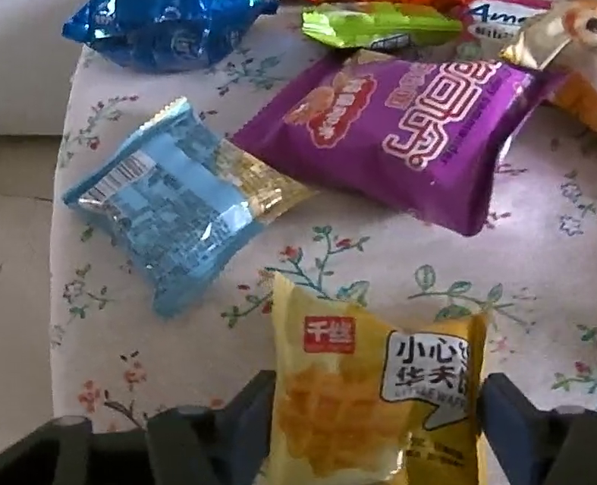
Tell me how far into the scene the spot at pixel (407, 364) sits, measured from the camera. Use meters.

0.135 meters, roughly.

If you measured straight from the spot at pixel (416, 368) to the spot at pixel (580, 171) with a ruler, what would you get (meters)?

It's about 0.134 meters.

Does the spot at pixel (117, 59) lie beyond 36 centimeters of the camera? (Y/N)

N

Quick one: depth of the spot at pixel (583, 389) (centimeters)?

That's 16.3 centimeters.

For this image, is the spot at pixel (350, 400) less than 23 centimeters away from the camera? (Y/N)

Y

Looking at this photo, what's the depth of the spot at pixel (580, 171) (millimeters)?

About 214 millimeters from the camera.

